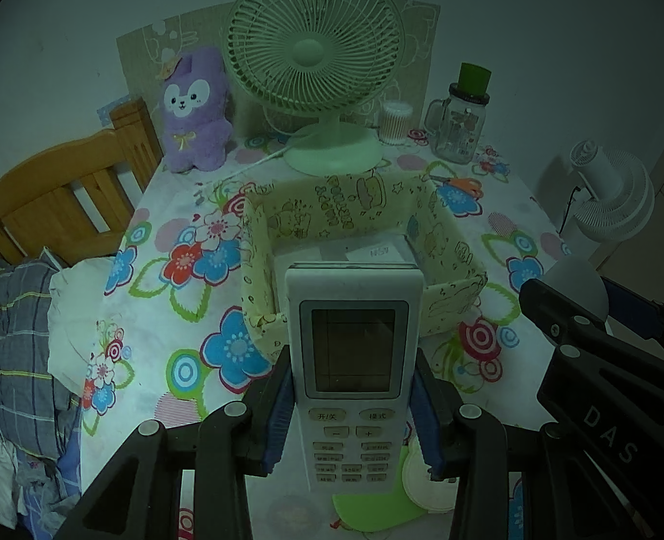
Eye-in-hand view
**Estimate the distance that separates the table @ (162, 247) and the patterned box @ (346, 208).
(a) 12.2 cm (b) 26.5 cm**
b

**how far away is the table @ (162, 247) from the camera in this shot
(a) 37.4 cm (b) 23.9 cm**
a

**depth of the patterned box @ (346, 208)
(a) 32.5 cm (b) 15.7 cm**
a

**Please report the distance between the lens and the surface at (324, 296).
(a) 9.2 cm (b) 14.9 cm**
a

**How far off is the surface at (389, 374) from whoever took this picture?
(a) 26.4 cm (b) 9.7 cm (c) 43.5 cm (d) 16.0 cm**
b

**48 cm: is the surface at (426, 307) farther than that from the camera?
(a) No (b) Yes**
a

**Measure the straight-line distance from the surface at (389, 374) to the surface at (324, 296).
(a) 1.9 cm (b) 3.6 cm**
b

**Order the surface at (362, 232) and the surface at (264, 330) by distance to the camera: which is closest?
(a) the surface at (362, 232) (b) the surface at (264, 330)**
b

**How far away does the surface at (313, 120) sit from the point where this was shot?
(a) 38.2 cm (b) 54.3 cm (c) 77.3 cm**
b

